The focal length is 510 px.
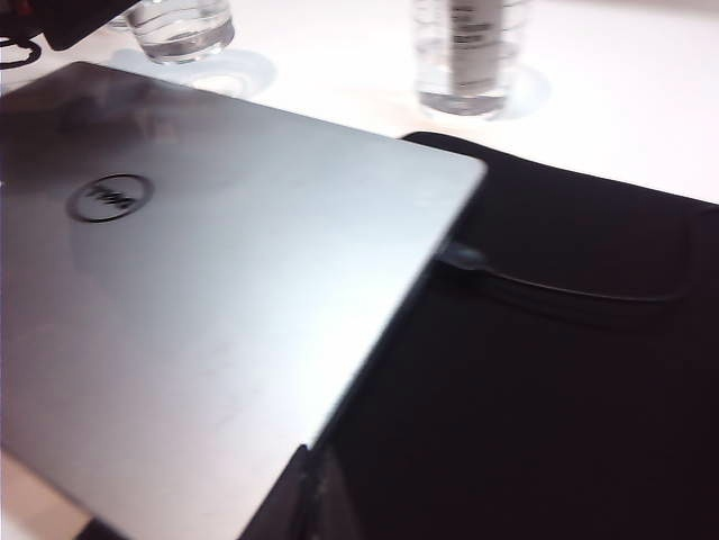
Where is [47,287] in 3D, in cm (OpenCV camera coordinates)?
(-13.4, 0.8, 21.6)

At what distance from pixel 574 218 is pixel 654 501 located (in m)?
0.14

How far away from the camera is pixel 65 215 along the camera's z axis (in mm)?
249

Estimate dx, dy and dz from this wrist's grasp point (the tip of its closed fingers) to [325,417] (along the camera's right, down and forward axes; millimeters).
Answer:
(-5, 13, 74)

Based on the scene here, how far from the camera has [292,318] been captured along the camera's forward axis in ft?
0.65

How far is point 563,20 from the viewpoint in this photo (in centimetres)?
47.4

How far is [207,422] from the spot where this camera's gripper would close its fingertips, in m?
0.09

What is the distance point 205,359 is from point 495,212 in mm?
163

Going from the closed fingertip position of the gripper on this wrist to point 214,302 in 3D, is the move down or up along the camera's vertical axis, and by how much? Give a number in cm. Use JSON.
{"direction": "up", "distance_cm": 2.4}

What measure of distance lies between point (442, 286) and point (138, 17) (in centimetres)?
26.5

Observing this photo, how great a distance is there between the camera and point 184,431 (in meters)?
0.17

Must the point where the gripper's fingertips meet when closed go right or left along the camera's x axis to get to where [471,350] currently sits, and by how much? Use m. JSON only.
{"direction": "right", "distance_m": 0.052}

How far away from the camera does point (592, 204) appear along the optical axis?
272mm

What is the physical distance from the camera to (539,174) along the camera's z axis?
0.954 feet

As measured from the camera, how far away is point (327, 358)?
186mm

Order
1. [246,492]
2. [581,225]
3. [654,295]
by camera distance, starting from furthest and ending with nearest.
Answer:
[581,225] → [654,295] → [246,492]

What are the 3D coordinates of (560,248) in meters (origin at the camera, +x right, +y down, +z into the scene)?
(0.094, -0.010, 0.248)

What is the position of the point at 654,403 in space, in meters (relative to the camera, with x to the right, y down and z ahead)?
(0.106, 0.050, 0.189)

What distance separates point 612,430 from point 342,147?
0.19 meters

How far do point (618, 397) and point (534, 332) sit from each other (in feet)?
0.13

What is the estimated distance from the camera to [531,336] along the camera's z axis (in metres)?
0.21

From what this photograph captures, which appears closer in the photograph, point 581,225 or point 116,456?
point 116,456

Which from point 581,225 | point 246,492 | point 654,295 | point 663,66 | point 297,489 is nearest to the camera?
point 297,489

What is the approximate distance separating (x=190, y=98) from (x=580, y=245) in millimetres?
251

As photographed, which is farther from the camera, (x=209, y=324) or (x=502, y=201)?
(x=502, y=201)

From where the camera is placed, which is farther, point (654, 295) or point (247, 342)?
point (654, 295)

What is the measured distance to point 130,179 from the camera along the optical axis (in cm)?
26.8
